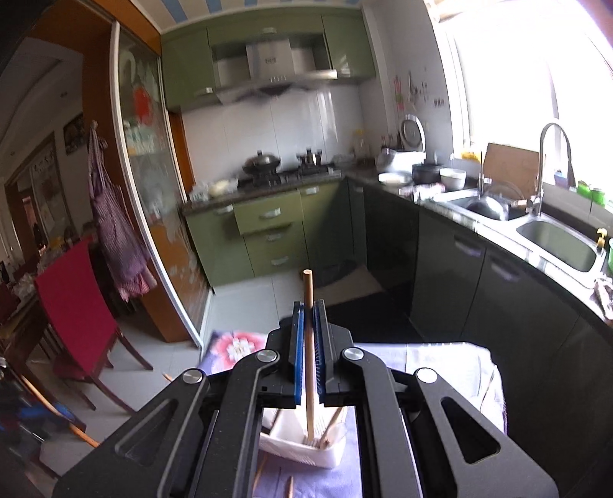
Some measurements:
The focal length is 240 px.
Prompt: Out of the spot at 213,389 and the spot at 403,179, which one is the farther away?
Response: The spot at 403,179 is farther.

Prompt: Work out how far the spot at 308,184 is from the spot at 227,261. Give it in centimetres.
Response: Around 89 cm.

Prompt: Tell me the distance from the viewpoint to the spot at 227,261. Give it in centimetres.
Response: The depth is 185 cm.

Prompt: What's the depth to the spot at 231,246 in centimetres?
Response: 179 cm or so.

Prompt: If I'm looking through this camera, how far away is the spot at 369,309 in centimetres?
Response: Looks like 152 cm.

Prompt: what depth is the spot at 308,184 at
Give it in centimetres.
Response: I'd say 169 cm.

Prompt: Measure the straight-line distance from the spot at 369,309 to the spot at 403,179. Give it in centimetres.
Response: Approximately 87 cm.

